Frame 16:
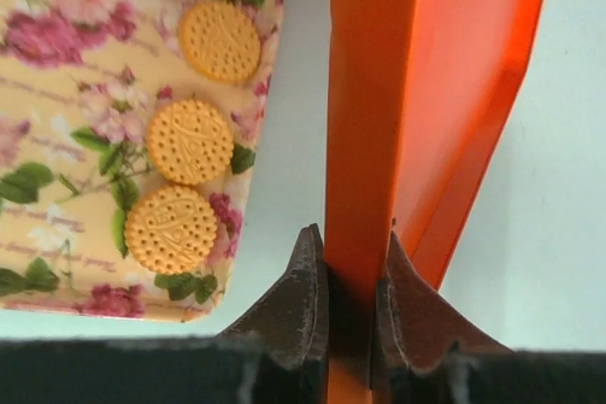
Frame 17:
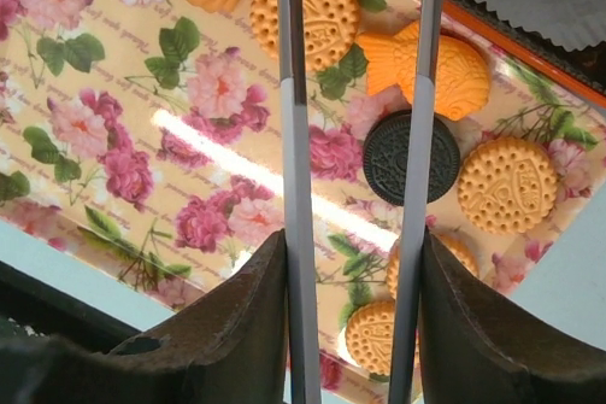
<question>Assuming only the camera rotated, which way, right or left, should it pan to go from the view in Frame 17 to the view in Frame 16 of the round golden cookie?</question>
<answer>Right</answer>
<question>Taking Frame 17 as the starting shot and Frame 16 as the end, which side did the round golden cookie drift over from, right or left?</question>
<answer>Right</answer>
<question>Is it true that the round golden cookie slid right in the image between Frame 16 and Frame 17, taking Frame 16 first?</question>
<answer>Yes</answer>
